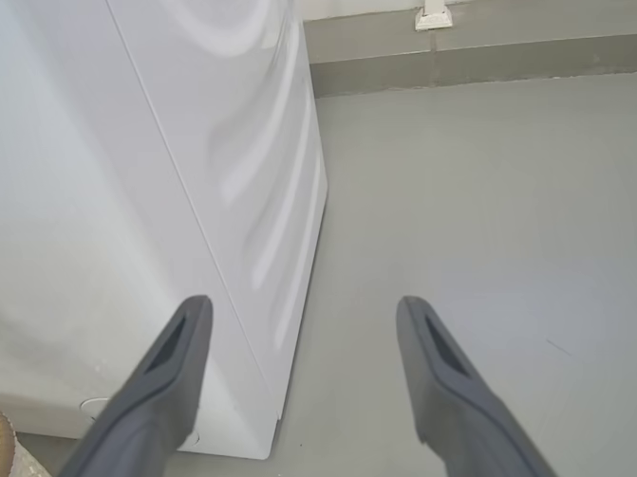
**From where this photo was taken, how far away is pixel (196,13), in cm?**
The depth is 27.6 cm.

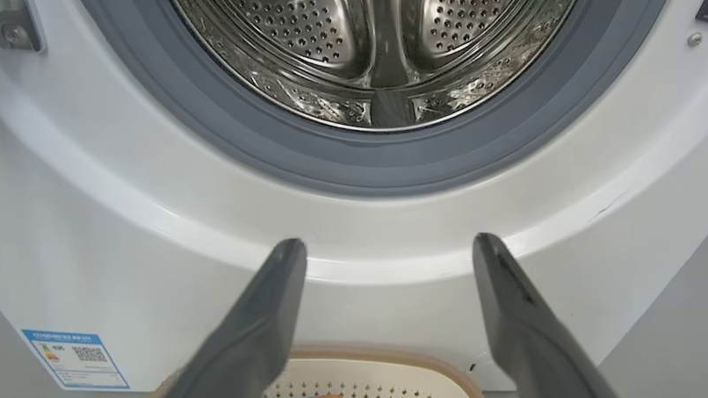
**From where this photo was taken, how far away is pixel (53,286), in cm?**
The depth is 35.8 cm.

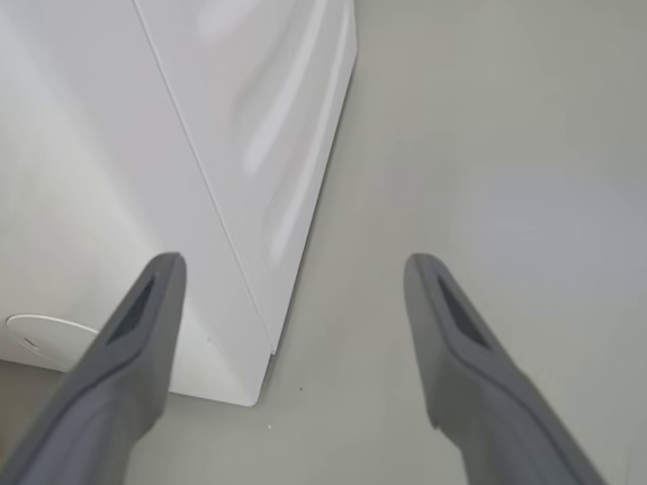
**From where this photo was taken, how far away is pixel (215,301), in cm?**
The depth is 29.9 cm.

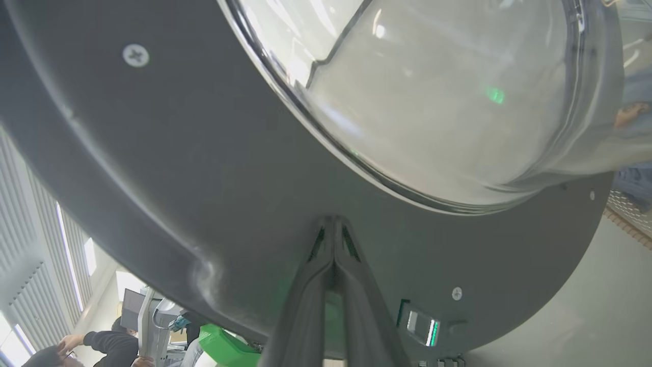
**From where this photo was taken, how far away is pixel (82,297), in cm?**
The depth is 289.9 cm.

